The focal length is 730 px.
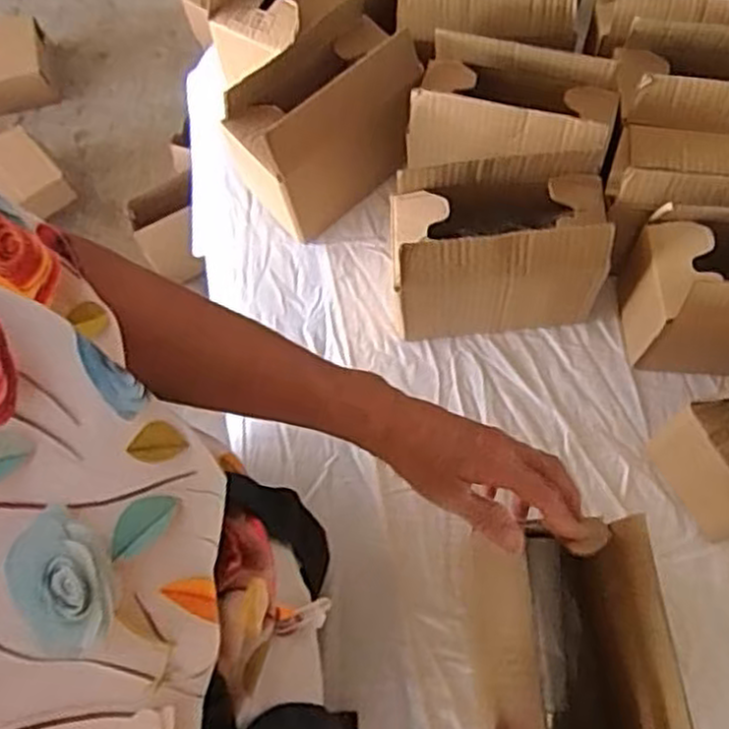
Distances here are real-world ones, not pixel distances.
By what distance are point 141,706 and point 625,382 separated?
1.727 ft

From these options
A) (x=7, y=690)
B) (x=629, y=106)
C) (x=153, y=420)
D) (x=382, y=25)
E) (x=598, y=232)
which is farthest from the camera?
(x=382, y=25)

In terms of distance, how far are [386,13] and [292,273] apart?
0.284m

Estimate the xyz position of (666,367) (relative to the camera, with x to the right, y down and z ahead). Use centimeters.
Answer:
(28.5, 0.2, 66.2)

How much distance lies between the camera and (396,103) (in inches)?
27.59

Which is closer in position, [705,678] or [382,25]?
[705,678]

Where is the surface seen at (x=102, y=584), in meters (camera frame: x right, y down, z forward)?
(-0.087, 0.073, 0.277)

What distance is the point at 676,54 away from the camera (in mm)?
669

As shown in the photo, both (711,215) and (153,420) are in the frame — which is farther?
(711,215)

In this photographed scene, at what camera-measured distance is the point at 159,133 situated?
1.675 m

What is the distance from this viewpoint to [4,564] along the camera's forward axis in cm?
24.4

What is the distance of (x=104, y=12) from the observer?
71.59 inches

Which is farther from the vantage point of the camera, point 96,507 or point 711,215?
point 711,215

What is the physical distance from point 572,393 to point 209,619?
460mm

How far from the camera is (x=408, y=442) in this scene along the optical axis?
44.9cm

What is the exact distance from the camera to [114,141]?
1.703 meters

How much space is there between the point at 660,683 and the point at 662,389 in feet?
0.947

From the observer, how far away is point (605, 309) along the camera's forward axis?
2.359ft

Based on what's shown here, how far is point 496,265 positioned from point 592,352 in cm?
17.4

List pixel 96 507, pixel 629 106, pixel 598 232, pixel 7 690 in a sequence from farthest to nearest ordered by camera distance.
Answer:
pixel 629 106 > pixel 598 232 > pixel 96 507 > pixel 7 690

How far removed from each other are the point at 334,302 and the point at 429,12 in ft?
0.981

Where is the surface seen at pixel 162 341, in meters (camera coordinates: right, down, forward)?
(-0.106, -0.015, 0.416)

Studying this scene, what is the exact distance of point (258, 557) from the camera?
0.380 meters
